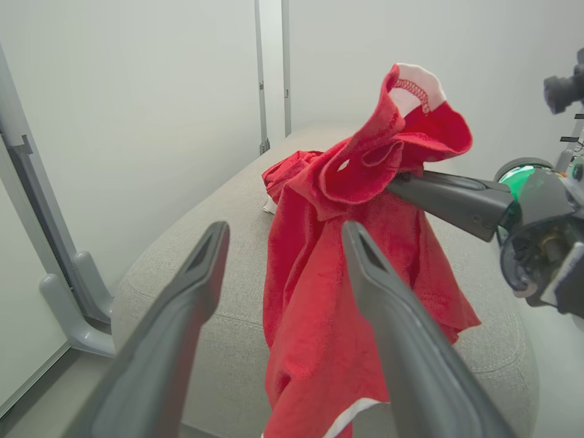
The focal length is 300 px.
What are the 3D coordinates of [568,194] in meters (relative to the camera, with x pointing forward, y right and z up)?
(0.137, 0.133, 0.012)

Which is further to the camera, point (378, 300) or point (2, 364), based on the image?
point (2, 364)

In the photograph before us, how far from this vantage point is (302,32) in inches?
47.57

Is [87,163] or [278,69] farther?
[278,69]

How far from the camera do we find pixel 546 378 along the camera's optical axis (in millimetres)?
594

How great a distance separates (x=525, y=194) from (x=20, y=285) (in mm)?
740

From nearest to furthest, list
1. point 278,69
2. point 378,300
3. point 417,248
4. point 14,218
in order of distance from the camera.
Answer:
point 378,300 → point 417,248 → point 14,218 → point 278,69

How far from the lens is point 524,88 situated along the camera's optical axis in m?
1.10

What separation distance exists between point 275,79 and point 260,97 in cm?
11.1

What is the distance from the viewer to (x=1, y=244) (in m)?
0.49

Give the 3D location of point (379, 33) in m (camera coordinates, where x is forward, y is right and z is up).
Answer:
(1.112, 0.339, 0.717)

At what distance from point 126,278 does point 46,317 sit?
0.31m

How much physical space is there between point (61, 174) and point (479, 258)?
754mm

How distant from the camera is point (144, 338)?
0.07m

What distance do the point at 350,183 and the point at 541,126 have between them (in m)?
1.44

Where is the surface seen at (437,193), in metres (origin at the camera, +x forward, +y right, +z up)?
(0.171, 0.085, 0.015)

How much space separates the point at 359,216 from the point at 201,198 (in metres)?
0.97

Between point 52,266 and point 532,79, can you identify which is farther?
point 532,79

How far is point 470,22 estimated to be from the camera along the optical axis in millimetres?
1017

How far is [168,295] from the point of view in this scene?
7.5cm

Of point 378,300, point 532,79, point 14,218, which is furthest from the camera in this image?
point 532,79

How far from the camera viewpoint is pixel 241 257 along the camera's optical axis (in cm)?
41.8

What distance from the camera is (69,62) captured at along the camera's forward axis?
1.836 feet
